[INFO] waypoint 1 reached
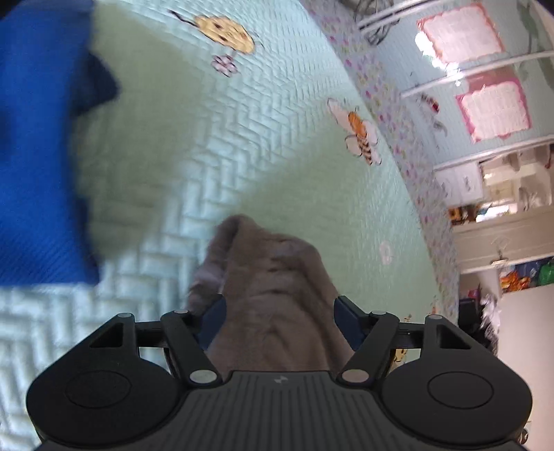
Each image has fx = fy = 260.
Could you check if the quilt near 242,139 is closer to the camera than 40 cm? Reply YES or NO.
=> YES
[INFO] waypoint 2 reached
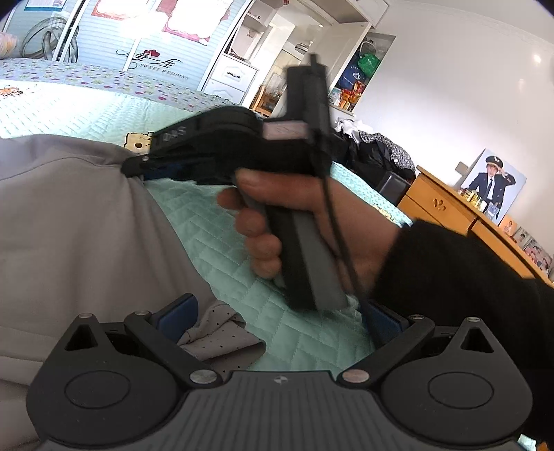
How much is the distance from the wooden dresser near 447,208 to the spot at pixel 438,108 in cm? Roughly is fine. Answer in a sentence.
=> The real-world distance between the wooden dresser near 447,208 and the spot at pixel 438,108 is approximately 114 cm.
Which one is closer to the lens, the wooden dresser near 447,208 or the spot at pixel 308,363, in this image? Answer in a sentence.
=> Comparing how far the wooden dresser near 447,208 and the spot at pixel 308,363 are from the camera, the nearer is the spot at pixel 308,363.
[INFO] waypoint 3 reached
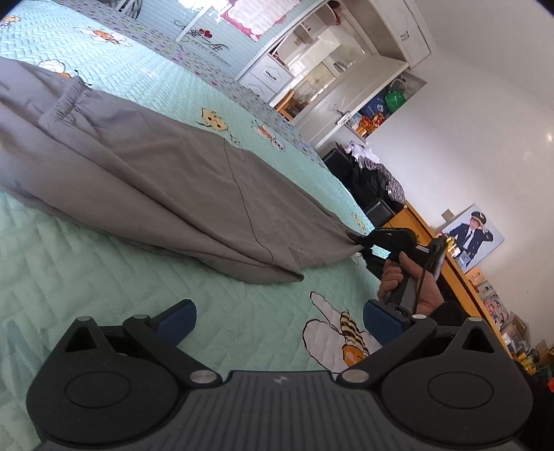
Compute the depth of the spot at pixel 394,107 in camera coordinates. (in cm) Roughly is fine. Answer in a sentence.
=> The distance between the lens and the spot at pixel 394,107 is 243 cm.
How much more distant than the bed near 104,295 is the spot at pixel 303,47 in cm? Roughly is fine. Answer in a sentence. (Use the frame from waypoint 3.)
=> Relative to the bed near 104,295, the spot at pixel 303,47 is further back by 233 cm.
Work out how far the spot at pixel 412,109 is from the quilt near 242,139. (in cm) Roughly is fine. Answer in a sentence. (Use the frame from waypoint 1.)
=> The straight-line distance between the spot at pixel 412,109 and the quilt near 242,139 is 211 cm.
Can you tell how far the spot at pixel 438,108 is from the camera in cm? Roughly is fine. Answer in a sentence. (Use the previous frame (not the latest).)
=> Along the camera's viewing axis, the spot at pixel 438,108 is 164 cm out.
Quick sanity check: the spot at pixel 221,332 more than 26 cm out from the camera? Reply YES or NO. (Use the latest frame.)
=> NO
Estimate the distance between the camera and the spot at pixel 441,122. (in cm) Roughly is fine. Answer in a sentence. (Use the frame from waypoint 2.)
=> Judging by eye, the spot at pixel 441,122 is 164 cm from the camera.
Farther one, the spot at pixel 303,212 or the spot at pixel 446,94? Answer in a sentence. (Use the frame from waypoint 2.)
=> Of the two, the spot at pixel 303,212 and the spot at pixel 446,94, the farther is the spot at pixel 446,94.
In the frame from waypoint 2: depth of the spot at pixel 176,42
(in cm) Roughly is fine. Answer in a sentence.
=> Seen from the camera, the spot at pixel 176,42 lies at a depth of 152 cm.
